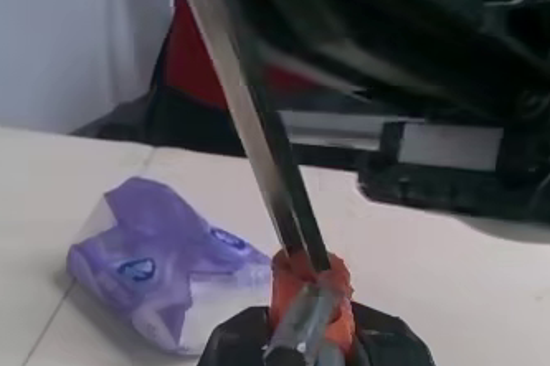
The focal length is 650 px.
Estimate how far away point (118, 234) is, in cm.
39.3
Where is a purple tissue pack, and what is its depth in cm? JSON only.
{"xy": [175, 274], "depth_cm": 36.1}
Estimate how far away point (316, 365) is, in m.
0.07
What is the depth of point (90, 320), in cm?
38.4
